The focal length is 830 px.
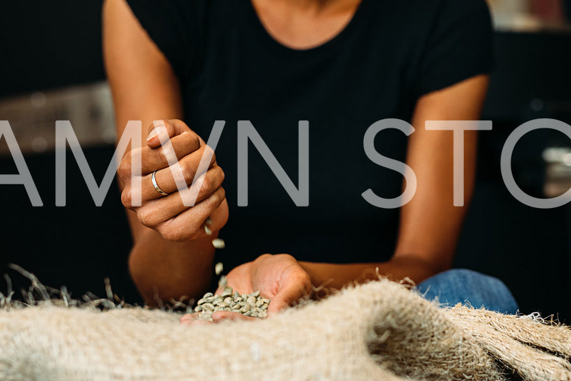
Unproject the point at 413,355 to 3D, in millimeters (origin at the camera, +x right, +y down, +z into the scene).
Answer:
(80, 103, 517)

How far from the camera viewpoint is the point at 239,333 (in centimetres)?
44

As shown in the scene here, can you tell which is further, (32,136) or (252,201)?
(32,136)

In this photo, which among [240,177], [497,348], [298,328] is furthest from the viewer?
[240,177]

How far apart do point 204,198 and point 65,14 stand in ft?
4.37

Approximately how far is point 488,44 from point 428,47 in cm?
9

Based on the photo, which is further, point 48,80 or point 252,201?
point 48,80

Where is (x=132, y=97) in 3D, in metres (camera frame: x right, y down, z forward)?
(-0.16, -0.10, 0.92)

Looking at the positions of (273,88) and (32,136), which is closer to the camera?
(273,88)

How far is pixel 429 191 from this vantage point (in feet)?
3.10

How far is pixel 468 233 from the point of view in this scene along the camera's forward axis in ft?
6.16

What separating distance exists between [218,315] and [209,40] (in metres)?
0.49

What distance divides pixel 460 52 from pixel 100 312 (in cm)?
64

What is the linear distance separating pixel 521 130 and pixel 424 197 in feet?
3.37

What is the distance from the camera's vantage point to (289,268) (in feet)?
2.08

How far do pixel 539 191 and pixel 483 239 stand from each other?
0.18 meters

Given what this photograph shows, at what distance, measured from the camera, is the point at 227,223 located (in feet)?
2.62

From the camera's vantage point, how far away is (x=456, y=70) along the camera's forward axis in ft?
3.28

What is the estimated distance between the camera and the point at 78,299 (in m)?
1.66

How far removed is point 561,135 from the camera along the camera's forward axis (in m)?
1.90

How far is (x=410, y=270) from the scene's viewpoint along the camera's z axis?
0.86 metres

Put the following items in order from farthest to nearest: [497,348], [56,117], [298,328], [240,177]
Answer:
[56,117]
[240,177]
[497,348]
[298,328]

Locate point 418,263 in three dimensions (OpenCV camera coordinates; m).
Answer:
(0.14, 0.08, 0.89)
